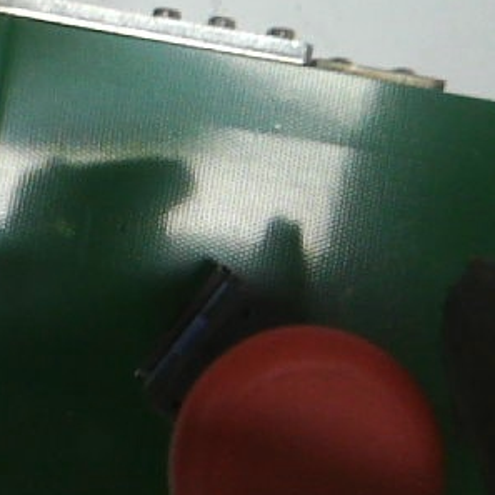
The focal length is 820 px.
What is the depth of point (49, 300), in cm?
18.4
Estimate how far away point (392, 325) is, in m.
0.19
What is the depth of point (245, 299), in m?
0.19
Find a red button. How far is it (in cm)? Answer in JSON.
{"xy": [307, 460], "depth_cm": 11.7}
